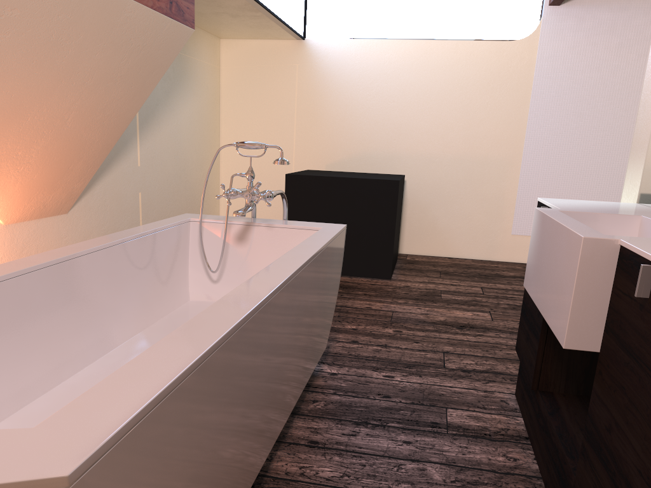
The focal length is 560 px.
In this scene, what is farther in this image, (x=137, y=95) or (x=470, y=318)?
(x=470, y=318)

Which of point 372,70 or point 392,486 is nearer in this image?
point 392,486

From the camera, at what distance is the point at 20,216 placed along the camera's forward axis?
2857mm

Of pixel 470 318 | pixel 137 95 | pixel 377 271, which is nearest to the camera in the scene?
pixel 137 95

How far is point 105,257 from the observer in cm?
193

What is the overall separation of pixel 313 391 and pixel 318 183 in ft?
7.30

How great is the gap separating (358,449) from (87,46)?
1906mm

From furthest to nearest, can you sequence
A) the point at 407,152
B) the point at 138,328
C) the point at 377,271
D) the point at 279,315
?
the point at 407,152 > the point at 377,271 > the point at 138,328 > the point at 279,315

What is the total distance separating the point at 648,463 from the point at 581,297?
397mm

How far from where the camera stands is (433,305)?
12.2 ft

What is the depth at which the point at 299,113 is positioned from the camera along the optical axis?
5306 millimetres

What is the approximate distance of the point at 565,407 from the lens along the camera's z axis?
188 cm

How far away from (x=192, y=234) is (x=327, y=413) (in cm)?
104

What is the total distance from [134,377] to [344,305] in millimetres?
2757

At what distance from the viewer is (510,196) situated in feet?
16.8

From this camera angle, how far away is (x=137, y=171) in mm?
4014

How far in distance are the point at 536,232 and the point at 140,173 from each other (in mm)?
3089

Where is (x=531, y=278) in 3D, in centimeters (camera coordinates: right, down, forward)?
(65, 4, 177)

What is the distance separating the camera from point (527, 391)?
218cm

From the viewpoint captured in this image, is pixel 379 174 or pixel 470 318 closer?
pixel 470 318

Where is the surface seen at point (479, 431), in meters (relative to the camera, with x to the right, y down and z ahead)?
(0.58, 0.62, 2.12)

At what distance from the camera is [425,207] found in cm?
528

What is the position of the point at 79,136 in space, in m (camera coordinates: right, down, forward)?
(-1.20, -0.64, 2.75)
